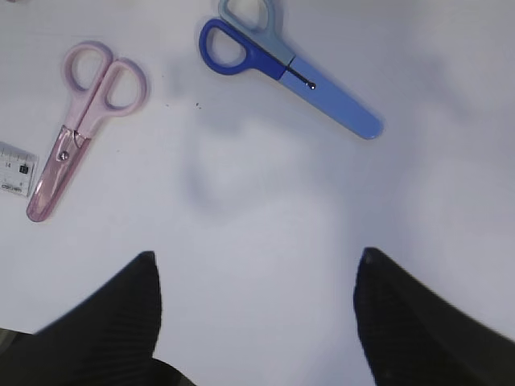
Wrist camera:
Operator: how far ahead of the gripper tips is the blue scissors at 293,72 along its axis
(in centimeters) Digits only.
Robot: 14
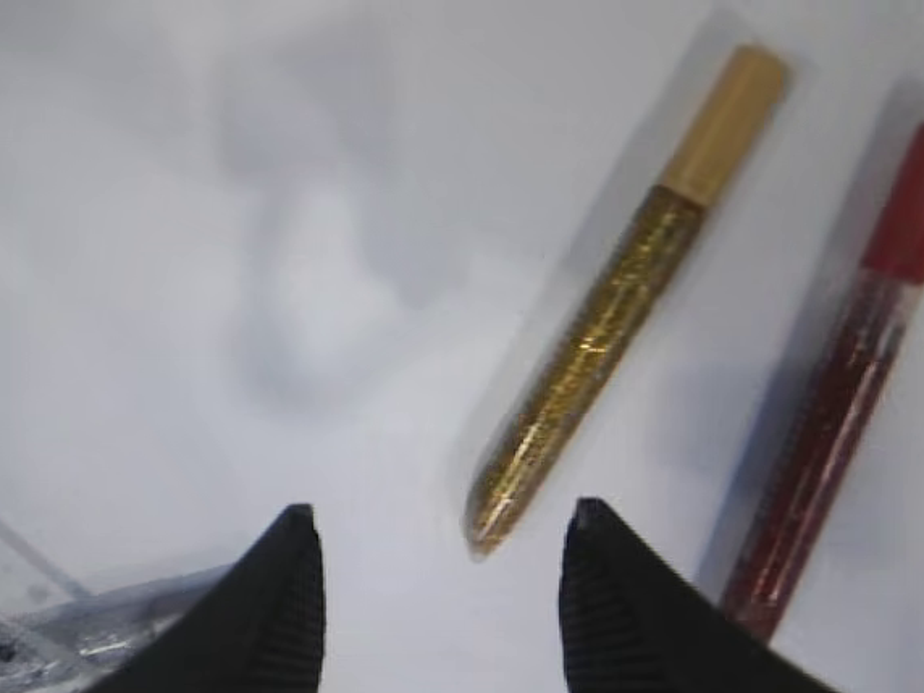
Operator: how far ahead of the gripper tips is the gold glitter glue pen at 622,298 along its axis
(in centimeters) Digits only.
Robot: 6
